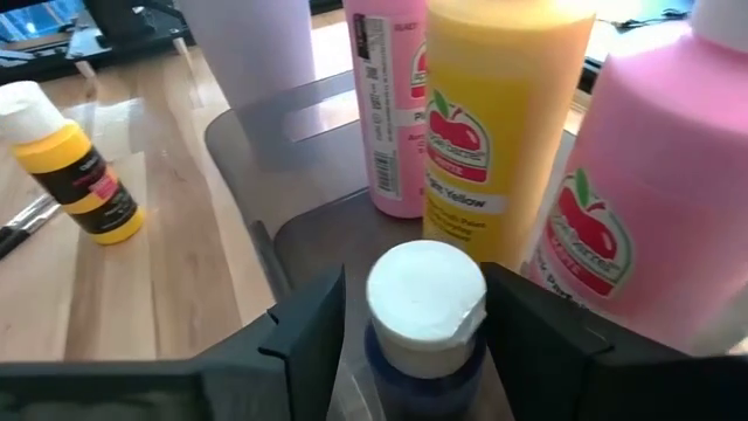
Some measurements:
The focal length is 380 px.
Does hugging the right side of the frame give less or more clearance from the yellow bottle near x=505, y=45 than hugging the left side?
1. less 2. more
1. less
If the yellow bottle near x=505, y=45 got shoved toward the yellow-labelled bottle near x=59, y=157, would it move to the right from the camera's view?
1. yes 2. no
2. no
Which side of the image centre has room free of the yellow-labelled bottle near x=59, y=157, left or right?
1. right 2. left
1. right
